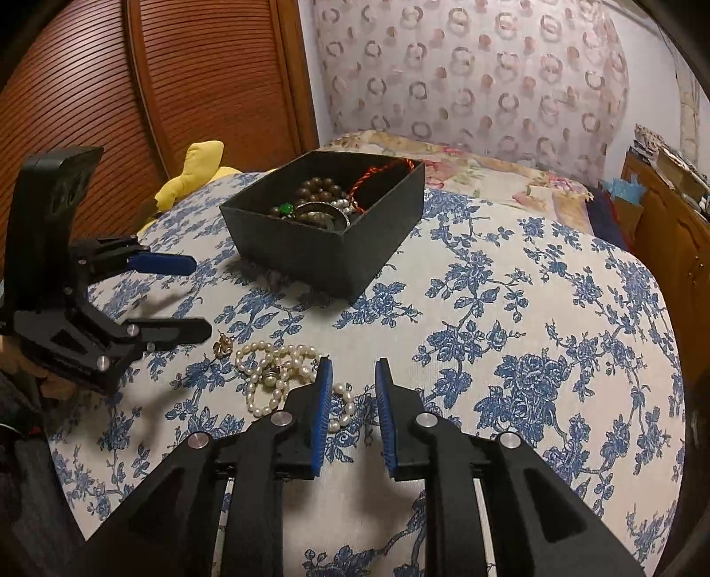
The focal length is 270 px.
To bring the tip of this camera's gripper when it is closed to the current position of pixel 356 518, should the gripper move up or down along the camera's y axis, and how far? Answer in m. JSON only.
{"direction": "down", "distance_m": 0.065}

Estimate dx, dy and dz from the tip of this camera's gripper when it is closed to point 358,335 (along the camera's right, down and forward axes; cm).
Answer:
(0.2, -1.4, 3.9)

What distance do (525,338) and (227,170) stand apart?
0.785 meters

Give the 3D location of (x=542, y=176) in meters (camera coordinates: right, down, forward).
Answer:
(0.868, -0.566, 0.941)

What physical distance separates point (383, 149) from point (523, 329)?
1.269 metres

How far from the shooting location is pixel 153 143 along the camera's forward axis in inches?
24.35

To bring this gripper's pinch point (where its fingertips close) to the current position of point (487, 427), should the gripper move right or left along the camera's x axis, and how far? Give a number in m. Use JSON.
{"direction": "right", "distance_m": 0.068}

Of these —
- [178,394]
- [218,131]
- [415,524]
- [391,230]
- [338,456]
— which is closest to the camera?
[415,524]

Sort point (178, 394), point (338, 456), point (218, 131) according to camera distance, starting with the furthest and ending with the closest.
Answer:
point (218, 131) → point (178, 394) → point (338, 456)

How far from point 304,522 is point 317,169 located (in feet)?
0.989

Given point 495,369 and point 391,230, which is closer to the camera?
point 495,369

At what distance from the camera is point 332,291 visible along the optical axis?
19.0 cm

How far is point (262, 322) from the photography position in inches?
7.26

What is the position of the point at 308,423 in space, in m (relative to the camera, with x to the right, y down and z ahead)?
(-0.014, 0.038, 0.077)

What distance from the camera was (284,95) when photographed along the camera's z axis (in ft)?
3.326

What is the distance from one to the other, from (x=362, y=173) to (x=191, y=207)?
0.940 feet

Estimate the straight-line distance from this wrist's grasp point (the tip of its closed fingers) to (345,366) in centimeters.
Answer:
2.7

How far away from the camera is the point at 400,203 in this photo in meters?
0.190

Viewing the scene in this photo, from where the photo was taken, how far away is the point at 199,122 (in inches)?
28.26

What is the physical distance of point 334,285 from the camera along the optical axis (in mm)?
182

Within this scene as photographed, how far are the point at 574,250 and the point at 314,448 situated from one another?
0.274m

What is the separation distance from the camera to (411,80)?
1.459 metres

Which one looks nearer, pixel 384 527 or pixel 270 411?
pixel 384 527

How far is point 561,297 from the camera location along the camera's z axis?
16.6 centimetres

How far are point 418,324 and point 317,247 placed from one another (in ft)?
0.259

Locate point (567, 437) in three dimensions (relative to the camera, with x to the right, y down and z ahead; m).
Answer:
(0.119, 0.077, 0.102)

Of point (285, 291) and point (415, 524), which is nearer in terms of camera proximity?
point (415, 524)
